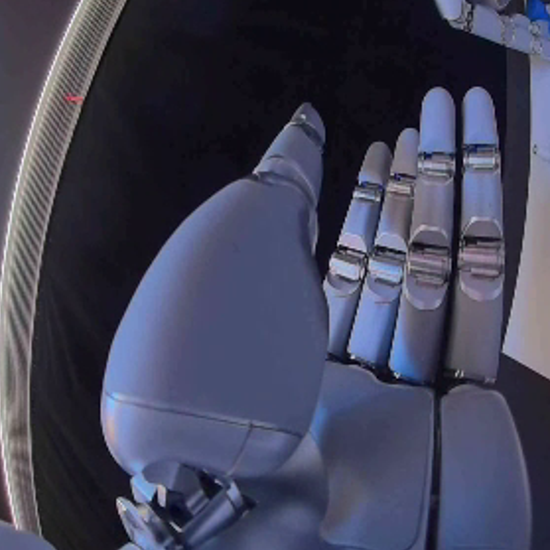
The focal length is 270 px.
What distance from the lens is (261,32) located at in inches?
24.76

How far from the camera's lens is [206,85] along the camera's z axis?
0.685 meters

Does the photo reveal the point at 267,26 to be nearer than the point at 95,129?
Yes

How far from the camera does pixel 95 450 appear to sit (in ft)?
2.592

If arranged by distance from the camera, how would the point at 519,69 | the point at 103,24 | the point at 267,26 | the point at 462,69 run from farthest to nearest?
the point at 103,24 > the point at 267,26 > the point at 462,69 > the point at 519,69

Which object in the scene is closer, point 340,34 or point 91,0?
point 340,34

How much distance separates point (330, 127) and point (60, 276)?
1089 mm

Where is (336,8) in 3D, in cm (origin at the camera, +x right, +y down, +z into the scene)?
(16.2, -57.1, 56.0)

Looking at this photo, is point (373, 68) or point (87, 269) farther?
point (87, 269)

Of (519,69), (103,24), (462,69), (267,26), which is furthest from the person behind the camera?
(103,24)

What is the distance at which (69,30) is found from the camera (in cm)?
72.0

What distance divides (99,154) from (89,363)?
0.605 m

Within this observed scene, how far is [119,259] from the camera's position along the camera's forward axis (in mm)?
789

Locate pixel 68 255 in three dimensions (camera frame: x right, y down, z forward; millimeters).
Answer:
(-809, -20, 880)

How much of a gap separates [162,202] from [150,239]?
0.096 meters

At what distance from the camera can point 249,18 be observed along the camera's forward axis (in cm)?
63.9

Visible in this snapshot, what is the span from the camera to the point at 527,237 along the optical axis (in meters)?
0.196

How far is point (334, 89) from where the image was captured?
577mm

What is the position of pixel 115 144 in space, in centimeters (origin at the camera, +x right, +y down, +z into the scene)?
(-56.9, -33.6, 80.0)

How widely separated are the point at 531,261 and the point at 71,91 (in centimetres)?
140.2

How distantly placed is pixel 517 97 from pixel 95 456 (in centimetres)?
130.4

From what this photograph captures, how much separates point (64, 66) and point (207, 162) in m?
0.814

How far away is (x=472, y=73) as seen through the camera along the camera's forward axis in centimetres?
45.3
